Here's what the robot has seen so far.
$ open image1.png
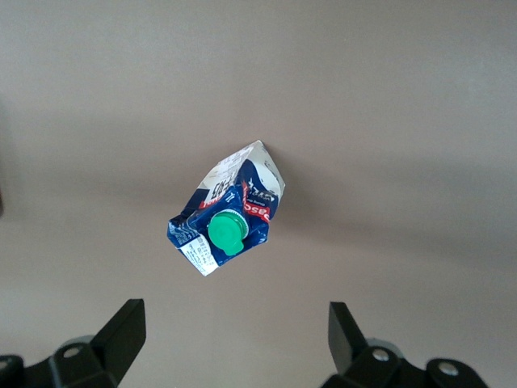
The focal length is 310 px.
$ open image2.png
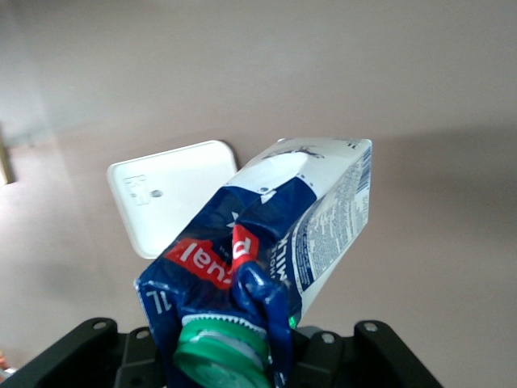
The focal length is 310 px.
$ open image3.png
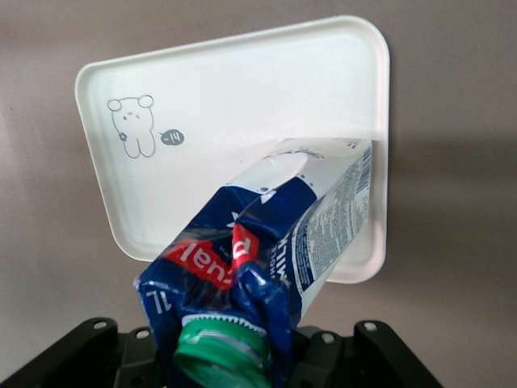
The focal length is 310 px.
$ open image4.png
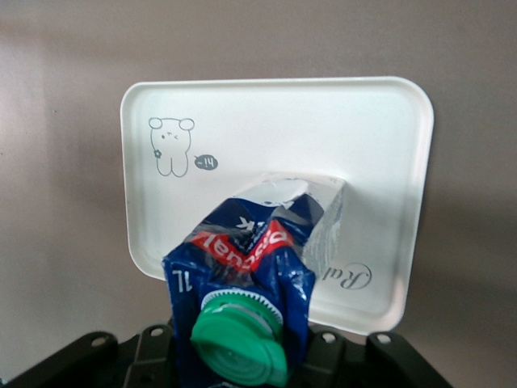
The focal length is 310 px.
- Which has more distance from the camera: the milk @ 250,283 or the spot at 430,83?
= spot at 430,83
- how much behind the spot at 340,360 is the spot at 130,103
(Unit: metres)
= 0.239
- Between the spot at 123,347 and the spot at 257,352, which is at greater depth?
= spot at 123,347
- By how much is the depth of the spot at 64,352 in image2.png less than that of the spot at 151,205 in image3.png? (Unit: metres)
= 0.256
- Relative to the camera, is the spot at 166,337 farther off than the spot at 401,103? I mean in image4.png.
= No.
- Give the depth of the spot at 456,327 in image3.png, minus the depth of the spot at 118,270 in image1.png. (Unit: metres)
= -0.255
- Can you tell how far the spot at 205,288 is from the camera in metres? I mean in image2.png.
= 0.096
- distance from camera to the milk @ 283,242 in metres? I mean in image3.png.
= 0.104
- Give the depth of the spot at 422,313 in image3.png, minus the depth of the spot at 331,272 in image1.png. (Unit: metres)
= -0.187
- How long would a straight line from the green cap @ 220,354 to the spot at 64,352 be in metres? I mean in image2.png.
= 0.052
